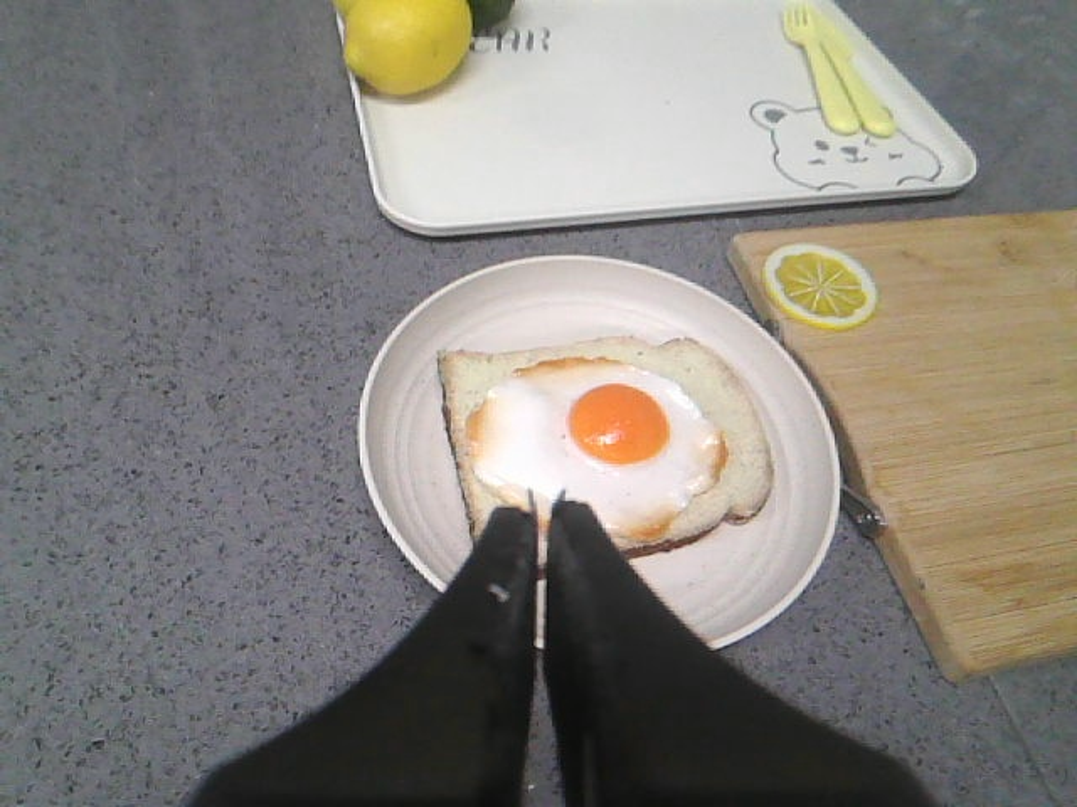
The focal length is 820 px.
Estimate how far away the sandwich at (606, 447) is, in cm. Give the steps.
True size ≈ 13.3 cm
Opposite edges: (455, 460), (764, 434)
Size in pixels = sqrt((764 - 455)^2 + (460 - 434)^2) = 310 px
Distance from the camera = focal length * true size / size in pixels = 820 * 13.3 / 310 = 35.2 cm
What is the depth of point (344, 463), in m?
0.34
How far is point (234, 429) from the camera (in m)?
0.35
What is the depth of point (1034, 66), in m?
0.64
